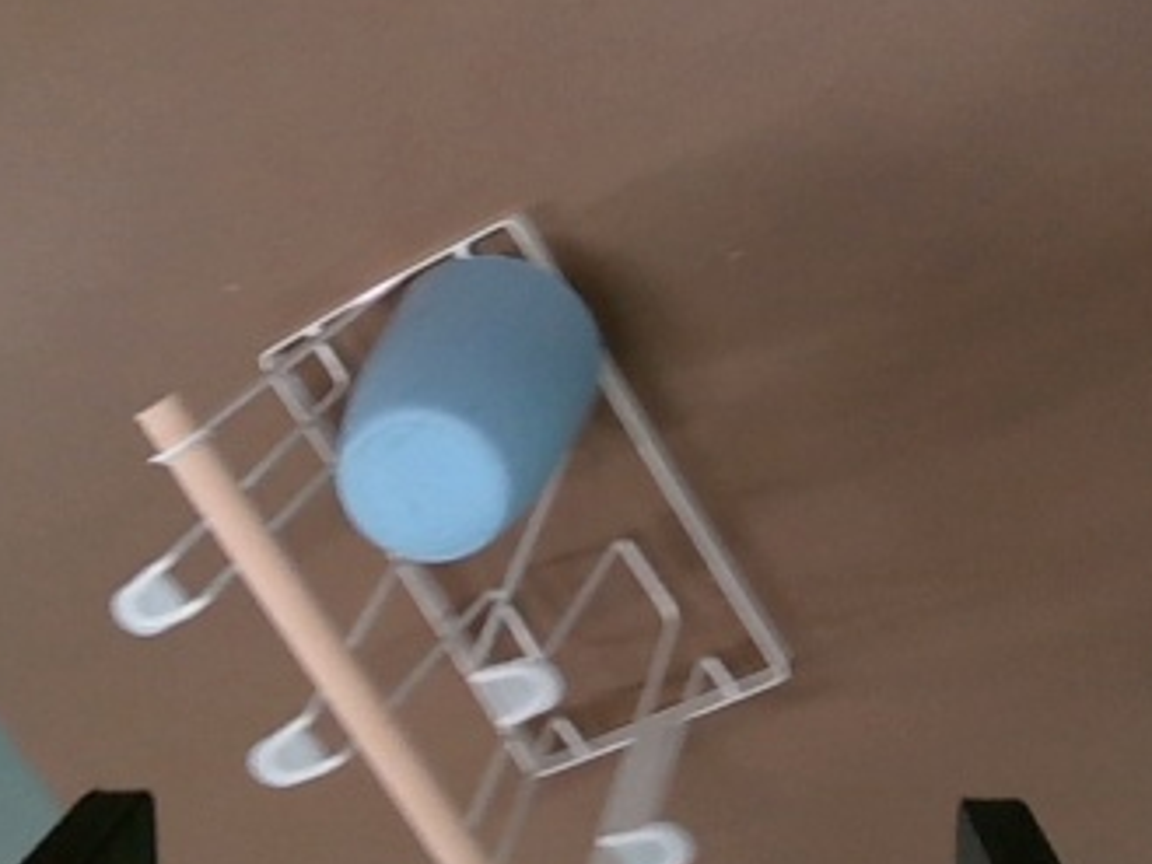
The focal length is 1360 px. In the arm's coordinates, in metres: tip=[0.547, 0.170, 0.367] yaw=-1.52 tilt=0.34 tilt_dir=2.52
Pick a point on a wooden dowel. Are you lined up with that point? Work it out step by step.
Wooden dowel: at (313, 641)
Where the gripper would land: (828, 140)
Offset right in the image ≈ -0.129 m
Offset up in the image ≈ -0.106 m
Image right, in the arm's axes = (cos(yaw), sin(yaw)) = (cos(-1.52), sin(-1.52)) = (0.051, -0.999)
Image up, in the arm's axes = (-sin(yaw), cos(yaw)) = (0.999, 0.051)
Move = offset right × image right + offset up × image up = -0.129 × (0.051, -0.999) + (-0.106) × (0.999, 0.051) = (-0.112, 0.123) m
Target = tip + move = (0.547, 0.170) + (-0.112, 0.123) = (0.435, 0.293) m
Length of the move = √((-0.112)² + 0.123²) = 0.166 m
Lined up (within 0.02 m)? 0.166 ≥ 0.02, so no
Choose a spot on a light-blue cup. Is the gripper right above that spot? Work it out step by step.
Light-blue cup: at (470, 400)
Where the gripper would land: (828, 140)
Offset right in the image ≈ -0.096 m
Offset up in the image ≈ -0.051 m
Image right, in the arm's axes = (cos(yaw), sin(yaw)) = (cos(-1.52), sin(-1.52)) = (0.051, -0.999)
Image up, in the arm's axes = (-sin(yaw), cos(yaw)) = (0.999, 0.051)
Move = offset right × image right + offset up × image up = -0.096 × (0.051, -0.999) + (-0.051) × (0.999, 0.051) = (-0.056, 0.093) m
Target = tip + move = (0.547, 0.170) + (-0.056, 0.093) = (0.491, 0.263) m
Length of the move = √((-0.056)² + 0.093²) = 0.109 m
Lined up (within 0.02 m)? 0.109 ≥ 0.02, so no
